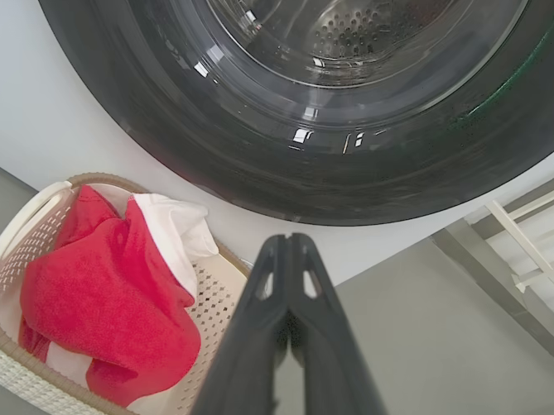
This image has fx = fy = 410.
Operator: Find the depth of the spot at column 488, row 71. Report lengths in mm. Roughly is fine. Number only.
Robot: 336
Operator: How far away does the drum located at column 354, row 32 sit from the point where this was shot, in mm? Roughly is fine. Number only.
Robot: 381
Operator: Could you tell me how far apart the drum located at column 354, row 32 and the spot at column 40, row 257 really are, in mm? Roughly is fine. Number only.
Robot: 395
Operator: Work out which of the spot at column 89, row 4 and the spot at column 129, row 171 is closer to the camera.
Robot: spot at column 89, row 4
